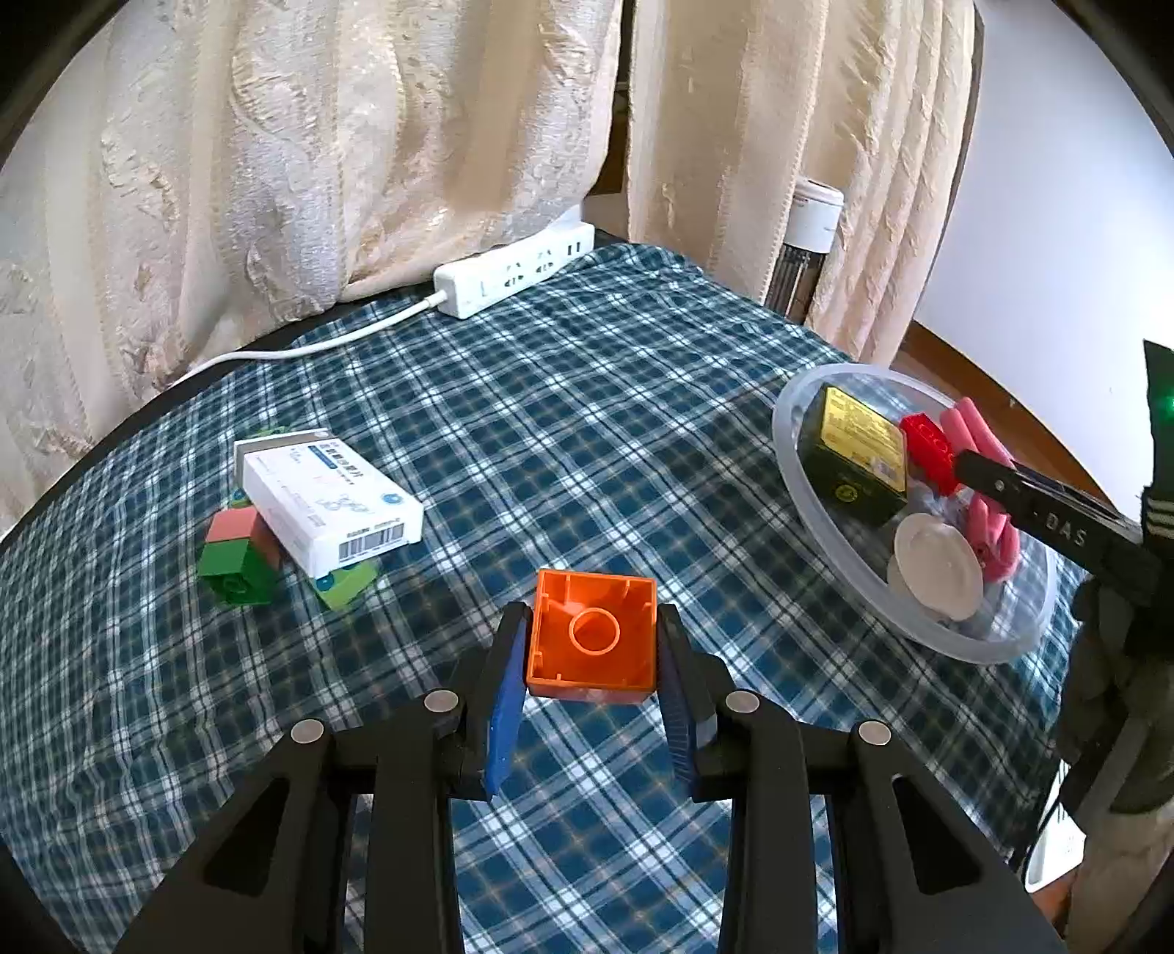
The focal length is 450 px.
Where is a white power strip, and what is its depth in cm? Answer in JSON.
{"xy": [513, 275], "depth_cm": 36.7}
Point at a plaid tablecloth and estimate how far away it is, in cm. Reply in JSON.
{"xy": [557, 410], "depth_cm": 27.5}
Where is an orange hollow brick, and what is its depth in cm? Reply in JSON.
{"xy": [593, 637], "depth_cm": 11.3}
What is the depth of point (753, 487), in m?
0.241
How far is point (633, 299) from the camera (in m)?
0.377
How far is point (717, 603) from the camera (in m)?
0.196
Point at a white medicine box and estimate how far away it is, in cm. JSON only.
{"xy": [330, 500], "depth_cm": 17.9}
